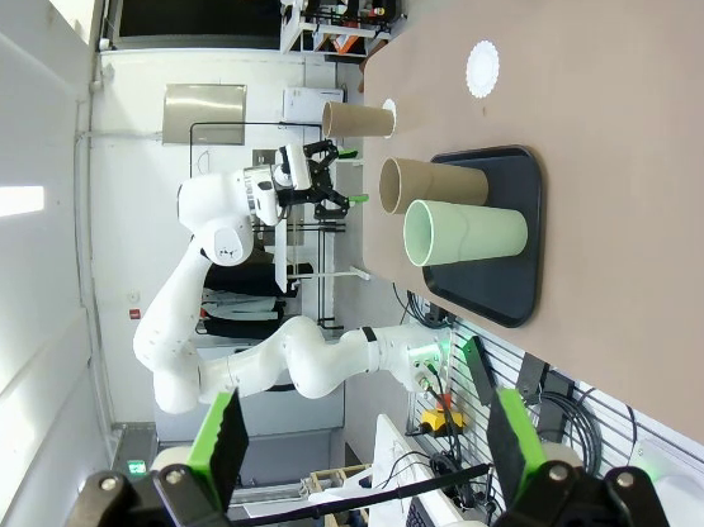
(1) Can you see whether the pale wall near (x=10, y=308) or the surface at (x=459, y=110) is farther from the camera?
Solution: the pale wall near (x=10, y=308)
(2) nearer the camera? the surface at (x=494, y=340) or the surface at (x=596, y=6)
Solution: the surface at (x=596, y=6)
(3) what depth is the surface at (x=367, y=474) at
Solution: 54.5 in
(4) Quick one: the surface at (x=346, y=167) or the surface at (x=505, y=132), which is farther out from the camera?
Solution: the surface at (x=346, y=167)
(5) Calculate the distance from the pale wall near (x=10, y=308) to the surface at (x=367, y=474).
Solution: 100.6 in
(6) What distance is the surface at (x=227, y=61) from the camera at?
Solution: 160.6 in
(7) Report the point-to-point distance between the surface at (x=505, y=132) and the surface at (x=227, y=61).
Solution: 163.4 in
(8) How far off is the surface at (x=346, y=167) from the surface at (x=494, y=340)?
Solution: 128.8 in
